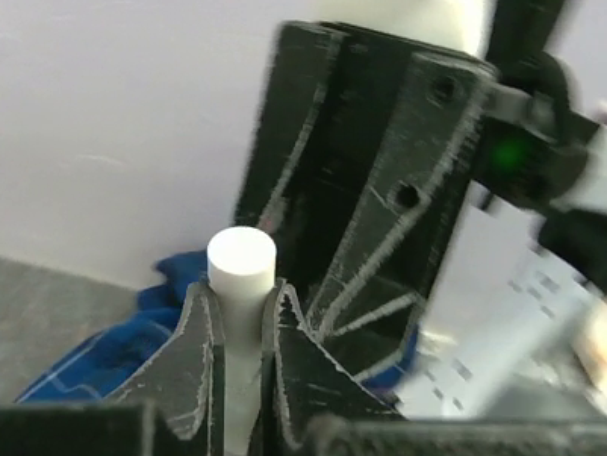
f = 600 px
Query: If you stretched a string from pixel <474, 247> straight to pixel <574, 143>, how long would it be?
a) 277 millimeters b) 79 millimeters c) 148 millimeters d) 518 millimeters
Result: d
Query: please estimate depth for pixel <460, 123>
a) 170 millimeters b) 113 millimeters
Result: a
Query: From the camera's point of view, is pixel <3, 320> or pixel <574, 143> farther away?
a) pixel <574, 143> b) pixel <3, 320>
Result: b
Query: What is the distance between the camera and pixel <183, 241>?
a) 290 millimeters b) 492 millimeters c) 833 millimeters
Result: c
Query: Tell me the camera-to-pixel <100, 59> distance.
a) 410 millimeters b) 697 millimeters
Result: b
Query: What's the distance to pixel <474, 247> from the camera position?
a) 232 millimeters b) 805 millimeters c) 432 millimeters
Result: b
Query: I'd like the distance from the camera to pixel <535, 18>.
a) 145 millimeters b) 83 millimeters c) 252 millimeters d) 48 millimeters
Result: c
